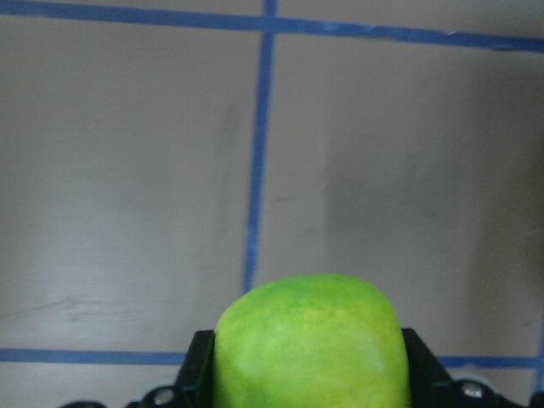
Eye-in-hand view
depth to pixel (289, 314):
5.7 in
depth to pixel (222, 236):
11.2 in
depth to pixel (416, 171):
11.4 in
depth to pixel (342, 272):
11.5 in
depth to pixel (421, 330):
11.9 in
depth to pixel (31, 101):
10.4 in
